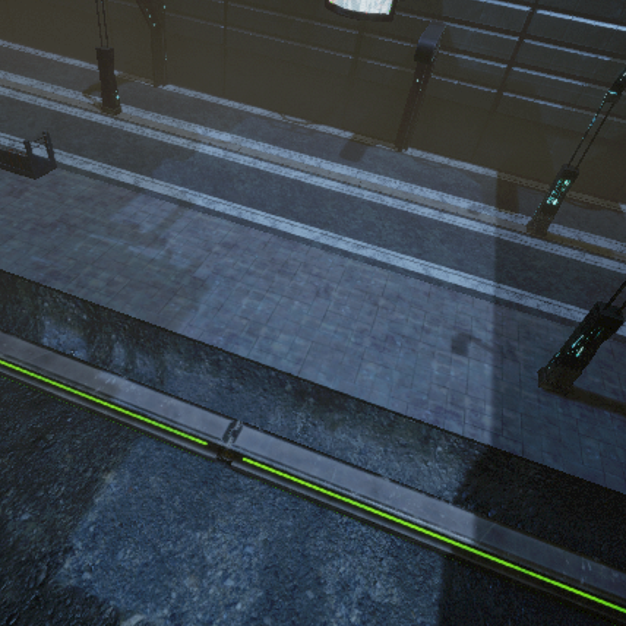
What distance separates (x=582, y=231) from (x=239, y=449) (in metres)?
15.4

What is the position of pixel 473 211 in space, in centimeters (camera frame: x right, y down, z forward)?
(591, -379, 1768)

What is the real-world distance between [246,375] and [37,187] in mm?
9653

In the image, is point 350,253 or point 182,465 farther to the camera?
point 350,253

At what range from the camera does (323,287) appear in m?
13.0

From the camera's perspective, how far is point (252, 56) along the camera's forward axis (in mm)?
20807

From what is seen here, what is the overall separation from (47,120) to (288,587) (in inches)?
729

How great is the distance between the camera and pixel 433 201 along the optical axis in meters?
17.8

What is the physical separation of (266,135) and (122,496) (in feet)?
51.6

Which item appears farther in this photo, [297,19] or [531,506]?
[297,19]

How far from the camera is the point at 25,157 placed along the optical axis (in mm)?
14210

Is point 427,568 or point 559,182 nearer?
point 427,568

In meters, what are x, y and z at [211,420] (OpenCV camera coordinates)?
(-2.16, 2.26, 9.78)

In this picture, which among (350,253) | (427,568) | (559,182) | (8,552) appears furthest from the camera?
(559,182)

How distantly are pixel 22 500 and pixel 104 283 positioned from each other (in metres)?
5.31

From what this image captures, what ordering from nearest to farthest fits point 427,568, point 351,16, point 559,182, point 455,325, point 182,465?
point 427,568 < point 182,465 < point 455,325 < point 559,182 < point 351,16

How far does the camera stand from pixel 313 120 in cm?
2195

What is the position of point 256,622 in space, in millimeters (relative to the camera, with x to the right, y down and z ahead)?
(-972, 5228, 7964)

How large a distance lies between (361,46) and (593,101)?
30.0 ft

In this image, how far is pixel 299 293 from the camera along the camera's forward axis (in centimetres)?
1268

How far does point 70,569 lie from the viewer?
8.00 metres

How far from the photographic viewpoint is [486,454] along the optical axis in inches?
401

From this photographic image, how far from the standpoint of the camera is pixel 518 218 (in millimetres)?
17852
